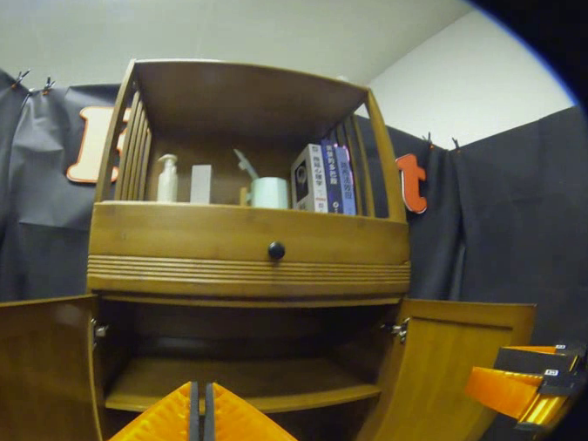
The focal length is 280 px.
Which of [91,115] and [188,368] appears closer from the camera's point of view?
[188,368]

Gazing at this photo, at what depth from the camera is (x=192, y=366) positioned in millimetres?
529

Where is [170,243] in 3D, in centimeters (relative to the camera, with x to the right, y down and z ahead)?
(-16.7, 3.4, 35.1)

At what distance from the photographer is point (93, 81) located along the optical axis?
782 mm

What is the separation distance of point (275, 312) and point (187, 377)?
30.0 cm

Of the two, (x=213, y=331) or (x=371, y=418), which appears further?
(x=213, y=331)

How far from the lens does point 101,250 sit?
31.5 cm

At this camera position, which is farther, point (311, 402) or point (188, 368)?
point (188, 368)

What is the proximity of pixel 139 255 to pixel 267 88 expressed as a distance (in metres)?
0.57

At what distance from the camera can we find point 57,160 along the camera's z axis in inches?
24.74

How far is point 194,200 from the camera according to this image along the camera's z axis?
678 mm

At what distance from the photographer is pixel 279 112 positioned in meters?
0.75

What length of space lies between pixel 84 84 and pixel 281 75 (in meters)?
0.78

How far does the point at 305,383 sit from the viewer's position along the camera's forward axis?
0.48 metres

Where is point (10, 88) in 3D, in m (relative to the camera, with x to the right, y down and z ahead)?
(-0.832, -0.568, 0.449)

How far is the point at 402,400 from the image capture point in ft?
1.22

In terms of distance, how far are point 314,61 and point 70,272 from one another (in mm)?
1942

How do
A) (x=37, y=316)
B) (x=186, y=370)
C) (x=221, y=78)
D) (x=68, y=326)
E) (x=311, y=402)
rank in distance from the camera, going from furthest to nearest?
(x=221, y=78) > (x=186, y=370) > (x=311, y=402) > (x=68, y=326) > (x=37, y=316)

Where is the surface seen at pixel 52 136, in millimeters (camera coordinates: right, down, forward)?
(-759, -368, 636)

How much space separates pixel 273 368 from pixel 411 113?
149.9 centimetres

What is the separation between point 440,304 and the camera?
37.6 centimetres

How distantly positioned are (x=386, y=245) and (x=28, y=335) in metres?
0.52

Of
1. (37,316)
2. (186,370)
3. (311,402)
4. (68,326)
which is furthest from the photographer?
(186,370)
